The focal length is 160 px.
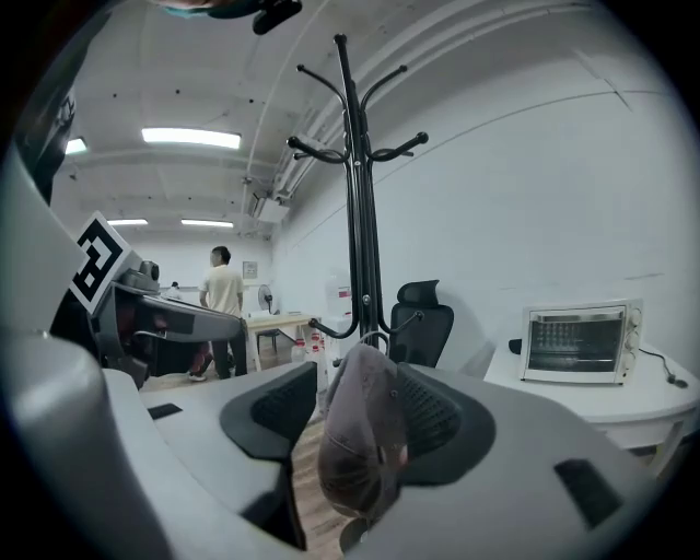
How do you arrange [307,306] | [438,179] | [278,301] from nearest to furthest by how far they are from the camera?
[438,179] < [307,306] < [278,301]

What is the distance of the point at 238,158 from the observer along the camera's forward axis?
80.04 inches

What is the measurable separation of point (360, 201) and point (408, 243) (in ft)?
3.691

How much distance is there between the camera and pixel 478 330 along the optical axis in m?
0.886

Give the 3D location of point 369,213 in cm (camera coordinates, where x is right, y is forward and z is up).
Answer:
(2.6, 27.2, 11.6)

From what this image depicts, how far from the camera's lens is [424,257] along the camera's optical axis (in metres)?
1.189

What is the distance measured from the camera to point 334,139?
153.0cm

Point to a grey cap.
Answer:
(361,439)

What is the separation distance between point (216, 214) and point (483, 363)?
18.538ft

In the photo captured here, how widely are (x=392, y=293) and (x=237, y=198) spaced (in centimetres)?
398.4

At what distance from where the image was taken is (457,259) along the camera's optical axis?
0.995 m

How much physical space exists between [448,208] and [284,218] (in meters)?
4.039

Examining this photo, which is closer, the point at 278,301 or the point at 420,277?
the point at 420,277

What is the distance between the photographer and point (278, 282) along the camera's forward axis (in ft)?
15.113

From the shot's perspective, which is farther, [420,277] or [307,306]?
[307,306]

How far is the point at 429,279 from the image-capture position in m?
1.165

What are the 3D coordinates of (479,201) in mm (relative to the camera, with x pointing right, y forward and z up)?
(798, 844, 506)

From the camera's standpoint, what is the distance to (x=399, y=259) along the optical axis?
1.367 metres
